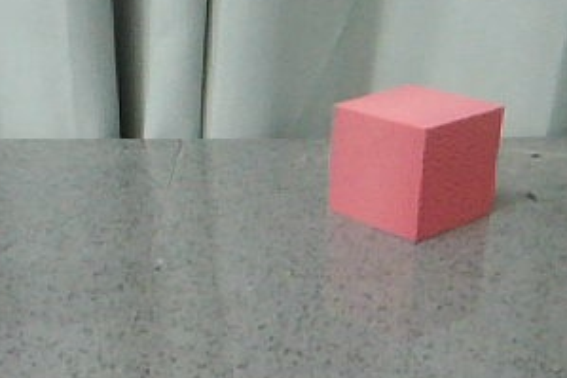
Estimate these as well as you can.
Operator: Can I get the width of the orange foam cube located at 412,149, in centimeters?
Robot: About 8.4 centimeters.
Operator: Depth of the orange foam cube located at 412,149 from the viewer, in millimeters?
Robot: About 454 millimeters.
